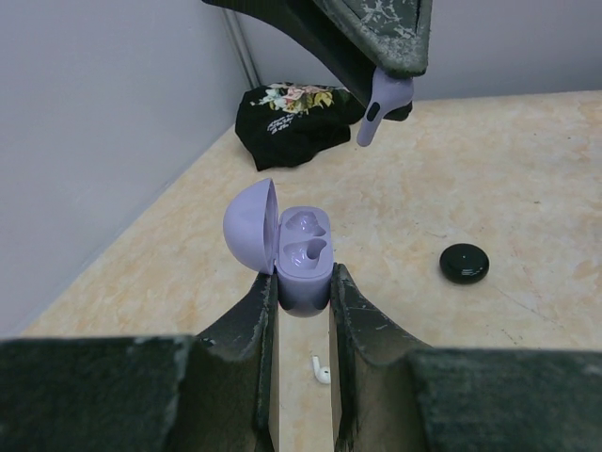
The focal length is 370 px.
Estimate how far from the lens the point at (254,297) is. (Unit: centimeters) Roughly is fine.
As far as I can tell, the point at (254,297) is 11 cm from the camera.

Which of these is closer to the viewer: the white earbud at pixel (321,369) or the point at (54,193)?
Of the white earbud at pixel (321,369) and the point at (54,193), the shallower in depth is the white earbud at pixel (321,369).

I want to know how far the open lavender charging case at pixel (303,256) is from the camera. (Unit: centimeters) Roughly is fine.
From the lens, the open lavender charging case at pixel (303,256) is about 13 cm away.

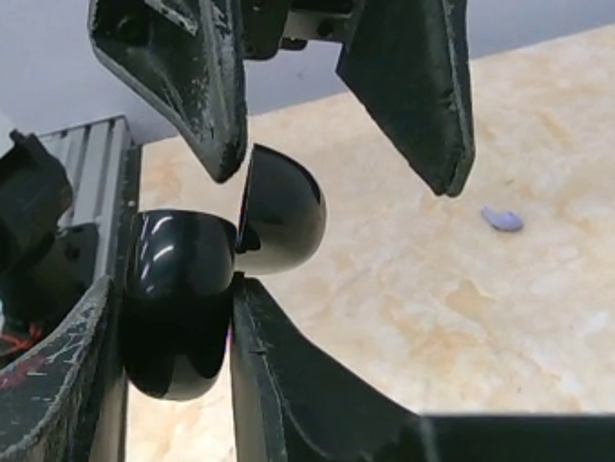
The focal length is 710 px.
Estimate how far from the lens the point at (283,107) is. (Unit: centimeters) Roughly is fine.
As far as I can tell, the point at (283,107) is 83 cm from the camera.

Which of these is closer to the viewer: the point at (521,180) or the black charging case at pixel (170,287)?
Of the point at (521,180) and the black charging case at pixel (170,287), the shallower in depth is the black charging case at pixel (170,287).

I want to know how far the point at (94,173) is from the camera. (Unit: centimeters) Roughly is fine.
From the lens, the point at (94,173) is about 73 cm away.

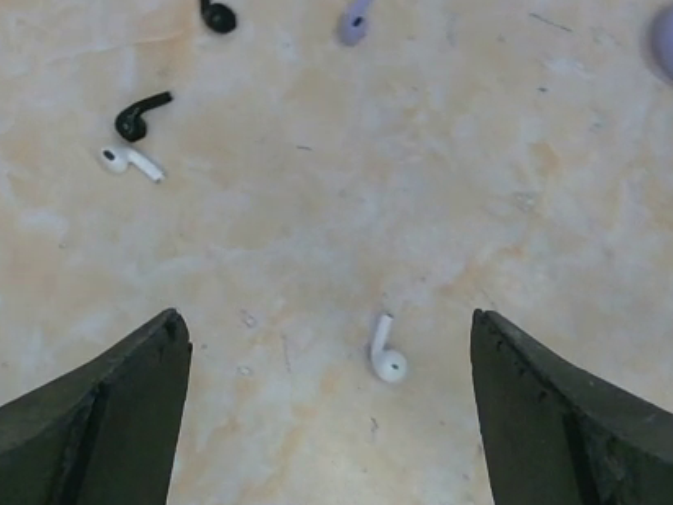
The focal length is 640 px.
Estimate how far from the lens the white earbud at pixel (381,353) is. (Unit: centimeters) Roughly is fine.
As far as I can tell, the white earbud at pixel (381,353) is 31 cm from the camera.

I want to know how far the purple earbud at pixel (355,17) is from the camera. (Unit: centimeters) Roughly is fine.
From the lens, the purple earbud at pixel (355,17) is about 32 cm away.

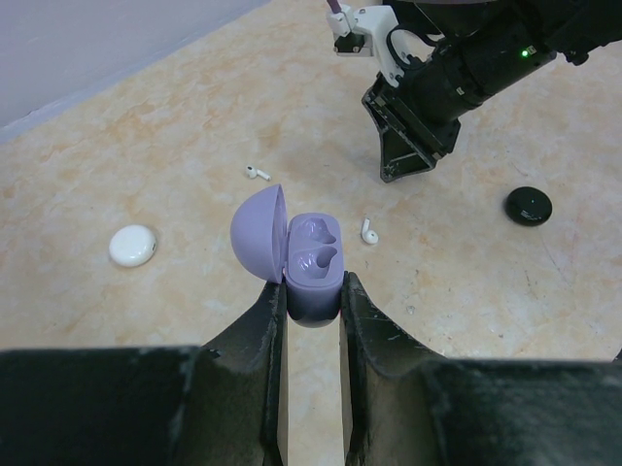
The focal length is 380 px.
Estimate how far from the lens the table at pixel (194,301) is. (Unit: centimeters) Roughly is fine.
As far as I can tell, the table at pixel (194,301) is 40 cm from the camera.

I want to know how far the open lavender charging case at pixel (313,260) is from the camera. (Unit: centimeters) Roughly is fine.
From the lens, the open lavender charging case at pixel (313,260) is about 13 cm away.

